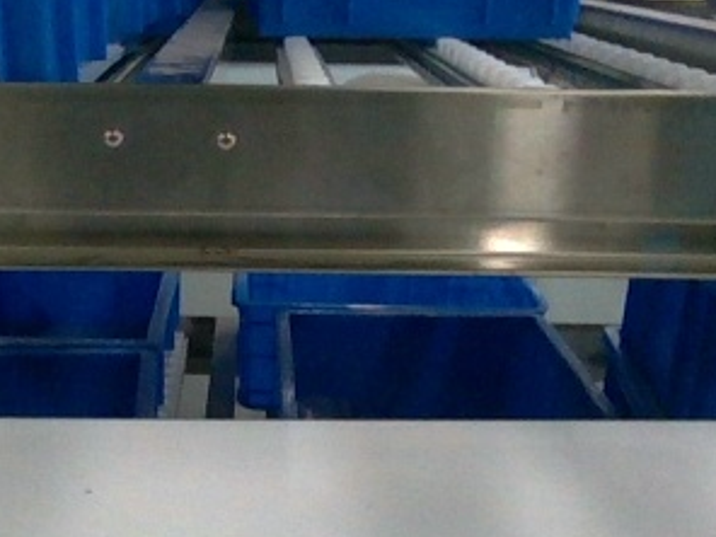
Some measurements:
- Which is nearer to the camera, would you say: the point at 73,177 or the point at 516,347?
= point at 73,177
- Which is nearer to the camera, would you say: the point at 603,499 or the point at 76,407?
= point at 603,499
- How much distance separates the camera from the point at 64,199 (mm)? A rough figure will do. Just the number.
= 494
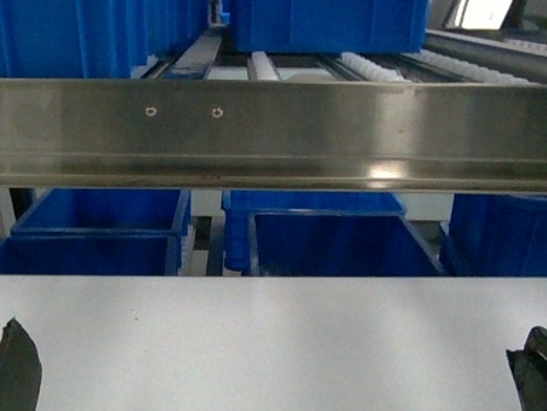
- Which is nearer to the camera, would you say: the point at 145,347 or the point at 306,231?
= point at 145,347
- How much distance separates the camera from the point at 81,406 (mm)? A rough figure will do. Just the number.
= 405
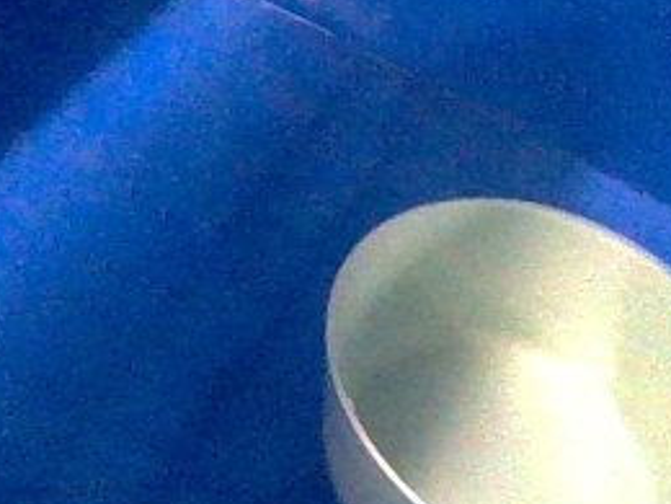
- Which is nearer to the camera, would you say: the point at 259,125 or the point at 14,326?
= point at 14,326
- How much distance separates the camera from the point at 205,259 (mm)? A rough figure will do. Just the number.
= 324
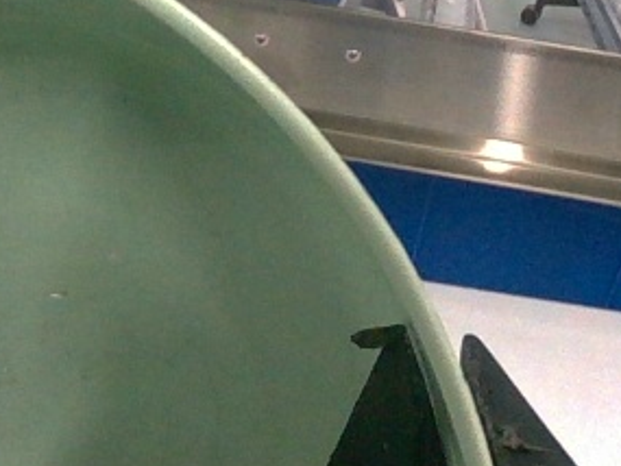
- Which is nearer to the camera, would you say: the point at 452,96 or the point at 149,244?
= point at 149,244
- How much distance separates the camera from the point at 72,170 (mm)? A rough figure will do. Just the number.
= 110
